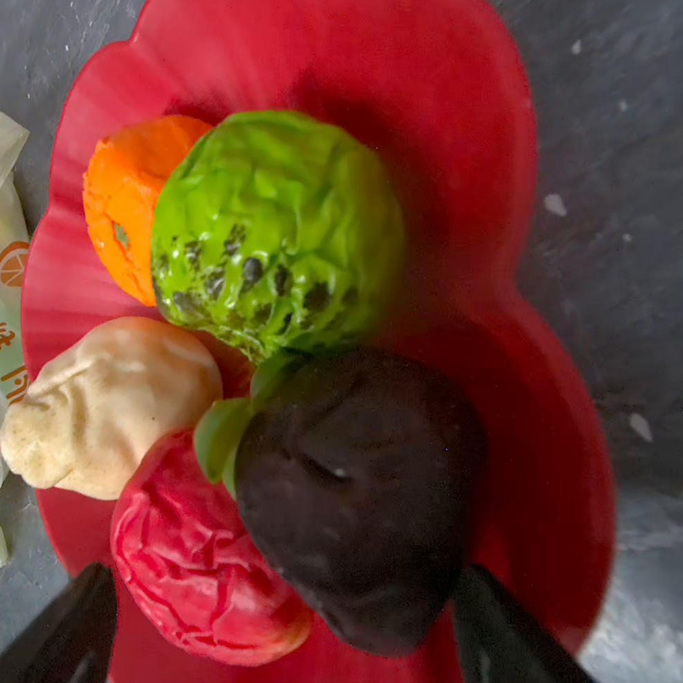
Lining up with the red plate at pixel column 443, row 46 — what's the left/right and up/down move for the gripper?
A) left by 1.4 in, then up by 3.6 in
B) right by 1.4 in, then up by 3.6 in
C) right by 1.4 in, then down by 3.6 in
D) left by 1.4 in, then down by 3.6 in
B)
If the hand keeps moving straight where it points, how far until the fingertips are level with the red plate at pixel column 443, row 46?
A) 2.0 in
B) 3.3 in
A)
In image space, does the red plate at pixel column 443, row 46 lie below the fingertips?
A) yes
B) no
B)
